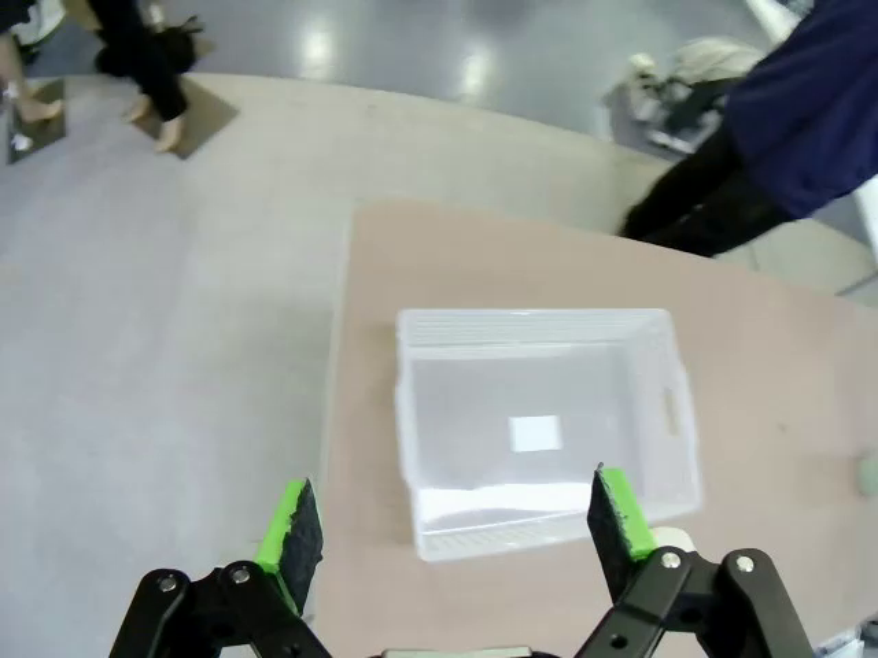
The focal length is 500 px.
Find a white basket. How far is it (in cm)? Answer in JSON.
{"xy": [516, 398], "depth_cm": 50.1}
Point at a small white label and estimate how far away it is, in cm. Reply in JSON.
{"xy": [535, 432], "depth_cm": 49.4}
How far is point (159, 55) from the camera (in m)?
1.136
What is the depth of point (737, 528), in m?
0.503
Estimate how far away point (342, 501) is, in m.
0.437
